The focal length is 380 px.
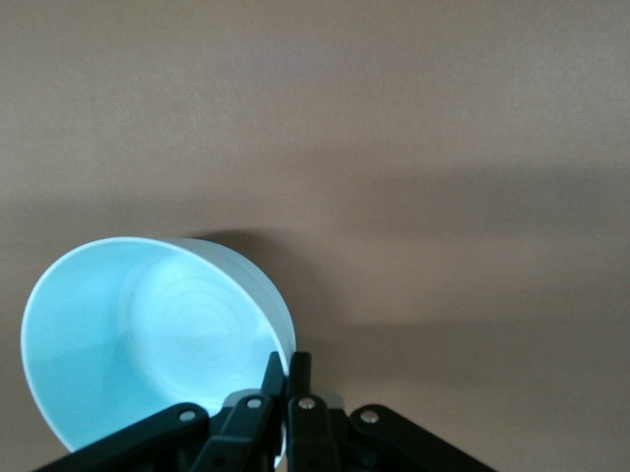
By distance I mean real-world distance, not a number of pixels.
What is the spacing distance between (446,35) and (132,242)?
15.4cm

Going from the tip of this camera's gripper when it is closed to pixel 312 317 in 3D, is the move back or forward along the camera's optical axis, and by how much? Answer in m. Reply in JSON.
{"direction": "forward", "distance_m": 0.023}

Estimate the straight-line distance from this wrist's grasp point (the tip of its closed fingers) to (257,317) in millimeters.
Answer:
34

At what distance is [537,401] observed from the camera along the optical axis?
0.612 feet

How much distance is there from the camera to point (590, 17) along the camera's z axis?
0.492 ft

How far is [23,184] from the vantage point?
0.598 ft

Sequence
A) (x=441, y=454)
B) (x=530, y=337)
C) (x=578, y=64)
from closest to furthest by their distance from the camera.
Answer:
(x=441, y=454) → (x=578, y=64) → (x=530, y=337)

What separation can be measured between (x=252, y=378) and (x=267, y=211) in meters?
0.084

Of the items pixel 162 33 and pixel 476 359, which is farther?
pixel 476 359

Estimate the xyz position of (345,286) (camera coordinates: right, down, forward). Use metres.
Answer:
(0.013, 0.023, 0.182)

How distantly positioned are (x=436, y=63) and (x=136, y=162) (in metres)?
0.141

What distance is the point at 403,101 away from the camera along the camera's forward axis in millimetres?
163

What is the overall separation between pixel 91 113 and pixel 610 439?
29.3 cm

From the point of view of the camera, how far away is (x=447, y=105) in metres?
0.162

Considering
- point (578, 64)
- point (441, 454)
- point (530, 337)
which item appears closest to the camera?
point (441, 454)

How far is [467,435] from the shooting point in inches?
7.53

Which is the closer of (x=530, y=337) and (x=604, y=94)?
(x=604, y=94)

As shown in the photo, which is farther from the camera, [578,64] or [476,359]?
[476,359]

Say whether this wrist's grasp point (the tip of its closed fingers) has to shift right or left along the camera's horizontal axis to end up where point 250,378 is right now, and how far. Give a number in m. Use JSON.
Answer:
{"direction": "left", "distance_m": 0.023}

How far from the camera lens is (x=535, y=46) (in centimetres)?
15.4

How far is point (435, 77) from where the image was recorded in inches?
6.29

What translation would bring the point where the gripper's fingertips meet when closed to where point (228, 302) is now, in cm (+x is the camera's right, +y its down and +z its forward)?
(-3.2, -2.8, 2.0)

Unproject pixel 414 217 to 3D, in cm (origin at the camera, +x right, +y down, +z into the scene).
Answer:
(4.4, -0.9, 17.3)

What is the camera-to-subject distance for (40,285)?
0.144 m

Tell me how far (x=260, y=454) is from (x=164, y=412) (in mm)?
33

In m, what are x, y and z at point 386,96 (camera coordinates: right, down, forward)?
(0.030, -0.060, 0.163)
